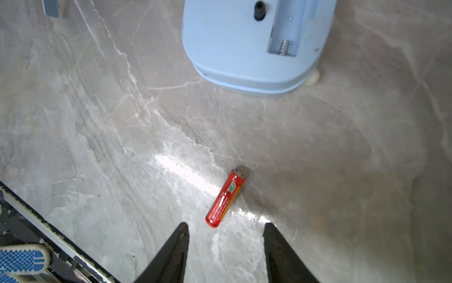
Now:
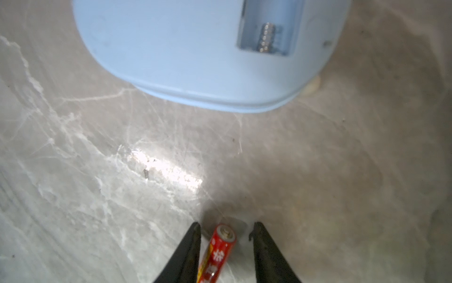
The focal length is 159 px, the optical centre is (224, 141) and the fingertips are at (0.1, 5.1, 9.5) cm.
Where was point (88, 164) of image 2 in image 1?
[158, 132]
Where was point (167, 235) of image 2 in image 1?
[207, 186]
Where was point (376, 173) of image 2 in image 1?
[366, 145]
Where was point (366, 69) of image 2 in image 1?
[356, 70]
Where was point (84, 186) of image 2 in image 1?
[154, 147]
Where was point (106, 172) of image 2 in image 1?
[170, 138]
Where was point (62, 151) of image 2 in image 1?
[142, 122]
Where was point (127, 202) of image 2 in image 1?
[181, 159]
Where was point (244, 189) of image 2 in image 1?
[265, 153]
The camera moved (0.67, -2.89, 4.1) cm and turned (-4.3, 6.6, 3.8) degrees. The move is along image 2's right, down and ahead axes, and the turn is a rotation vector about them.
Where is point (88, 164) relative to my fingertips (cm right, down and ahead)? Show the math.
Match in image 1: (158, 132)
Lens distortion: small
With the camera's turn undone = (158, 132) rotated by (4.3, -6.6, -3.8) degrees = (134, 124)
Disparity in x = 134 − 88 = 46 px
Pixels from centre = 134 − 224 = -90 px
Depth = (focal length × move right − pixels from centre × move ahead) / disparity = (159 × 0.67 − (-90) × 4.1) / 46 = (106.53 − (-369)) / 46 = 475.53 / 46 = 10.3 cm
Right of the camera = (x − centre x) × depth / focal length = (88 − 224) × 10.3 / 159 = -8.8 cm
Down from the camera = (y − centre y) × depth / focal length = (164 − 141) × 10.3 / 159 = 1.5 cm
From the fingertips = (right, down, depth) − fingertips = (-8.8, 1.5, 10.3) − (0.1, 5.1, 9.5) = (-8.9, -3.6, 0.8) cm
Is that point where the fingertips would close? no
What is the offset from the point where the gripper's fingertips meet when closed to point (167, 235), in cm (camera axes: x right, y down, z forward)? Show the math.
Match in image 1: (207, 186)
Lens distortion: small
With the camera's turn undone = (207, 186) rotated by (4.3, -6.6, -3.8) degrees = (191, 176)
Disparity in y = 176 − 235 = -59 px
Pixels from centre = 176 − 141 = 35 px
Depth = (focal length × move down − pixels from centre × move ahead) / disparity = (159 × (-2.89) − 35 × 4.1) / (-59) = (-459.51 − 143.5) / (-59) = -603.01 / (-59) = 10.2 cm
Right of the camera ≈ -3.7 cm
Down from the camera ≈ 5.6 cm
From the fingertips = (right, down, depth) − fingertips = (-3.7, 5.6, 10.2) − (0.1, 5.1, 9.5) = (-3.8, 0.5, 0.7) cm
Is that point where the fingertips would close? maybe
